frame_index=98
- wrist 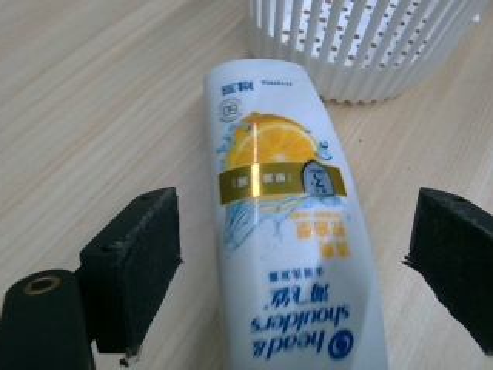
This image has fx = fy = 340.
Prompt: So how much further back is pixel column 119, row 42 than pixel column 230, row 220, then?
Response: Just about 8.0 cm.

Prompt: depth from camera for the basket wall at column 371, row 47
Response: Looks like 14.2 cm.

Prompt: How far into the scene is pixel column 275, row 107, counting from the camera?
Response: Pixel column 275, row 107 sits about 13.8 cm away.

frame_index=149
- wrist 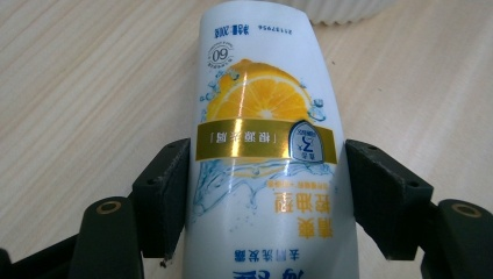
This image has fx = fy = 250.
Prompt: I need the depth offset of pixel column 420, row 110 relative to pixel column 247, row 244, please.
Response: By about 6.5 cm.

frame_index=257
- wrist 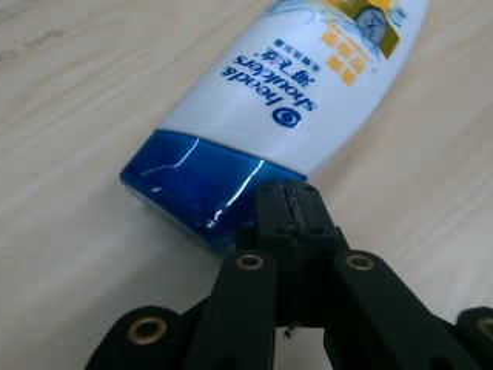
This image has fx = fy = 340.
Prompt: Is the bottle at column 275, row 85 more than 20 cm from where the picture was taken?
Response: no

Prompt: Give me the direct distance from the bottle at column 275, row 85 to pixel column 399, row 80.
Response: Best guess: 7.7 cm.

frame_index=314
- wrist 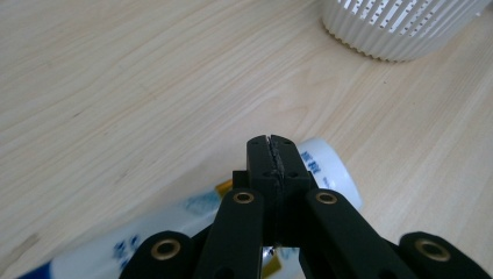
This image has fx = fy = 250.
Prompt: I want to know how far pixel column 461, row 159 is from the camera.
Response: Depth: 18.6 cm.

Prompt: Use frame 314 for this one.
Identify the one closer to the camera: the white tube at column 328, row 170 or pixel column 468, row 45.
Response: That would be the white tube at column 328, row 170.

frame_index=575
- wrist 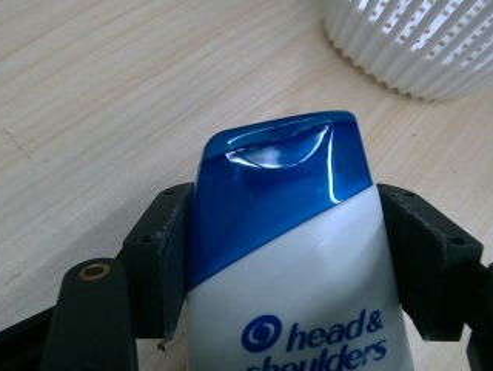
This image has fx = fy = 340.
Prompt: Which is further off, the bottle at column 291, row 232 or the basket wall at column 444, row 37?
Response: I think the basket wall.

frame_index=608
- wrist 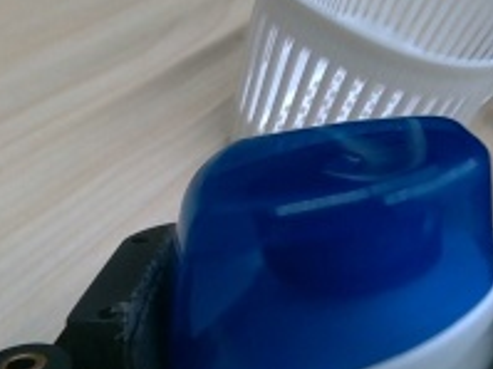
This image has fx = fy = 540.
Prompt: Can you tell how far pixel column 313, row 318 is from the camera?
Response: The camera is 7.0 cm from pixel column 313, row 318.

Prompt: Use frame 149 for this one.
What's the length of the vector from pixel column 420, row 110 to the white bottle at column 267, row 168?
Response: approx 10.5 cm

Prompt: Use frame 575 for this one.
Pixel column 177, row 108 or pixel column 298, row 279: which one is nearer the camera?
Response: The closer one is pixel column 298, row 279.

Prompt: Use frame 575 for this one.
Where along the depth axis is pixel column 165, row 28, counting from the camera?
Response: Looks like 17.6 cm.

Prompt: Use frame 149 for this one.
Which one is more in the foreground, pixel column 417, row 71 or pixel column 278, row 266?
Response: I'd say pixel column 278, row 266.

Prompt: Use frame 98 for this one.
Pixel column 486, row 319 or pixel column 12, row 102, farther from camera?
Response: Pixel column 12, row 102 is farther.

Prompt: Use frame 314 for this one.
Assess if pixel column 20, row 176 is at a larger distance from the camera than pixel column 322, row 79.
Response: no

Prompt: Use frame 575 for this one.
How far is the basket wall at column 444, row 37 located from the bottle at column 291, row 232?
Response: Best guess: 12.5 cm.

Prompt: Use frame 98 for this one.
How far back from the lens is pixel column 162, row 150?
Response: The depth is 17.0 cm.

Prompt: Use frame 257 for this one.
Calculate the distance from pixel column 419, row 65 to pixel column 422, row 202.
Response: Around 7.3 cm.

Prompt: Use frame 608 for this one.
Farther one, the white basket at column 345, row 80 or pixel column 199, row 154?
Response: It would be pixel column 199, row 154.

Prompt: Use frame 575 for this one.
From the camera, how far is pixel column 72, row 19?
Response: About 17.1 cm from the camera.

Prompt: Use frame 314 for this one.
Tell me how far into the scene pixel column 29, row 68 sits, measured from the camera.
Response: Looks like 18.8 cm.

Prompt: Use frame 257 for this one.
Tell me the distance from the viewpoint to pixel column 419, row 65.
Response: Its depth is about 16.6 cm.

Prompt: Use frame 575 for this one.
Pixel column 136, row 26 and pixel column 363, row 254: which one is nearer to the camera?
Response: Pixel column 363, row 254.

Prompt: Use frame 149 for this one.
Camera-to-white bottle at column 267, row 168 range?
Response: 7.0 cm, roughly.

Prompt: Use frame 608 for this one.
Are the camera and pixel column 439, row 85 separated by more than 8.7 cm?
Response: yes

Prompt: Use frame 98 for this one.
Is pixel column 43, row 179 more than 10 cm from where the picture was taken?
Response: yes

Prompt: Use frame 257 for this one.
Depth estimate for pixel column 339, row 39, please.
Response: 13.2 cm.

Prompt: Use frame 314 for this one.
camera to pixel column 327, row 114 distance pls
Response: I'd estimate 19.2 cm.

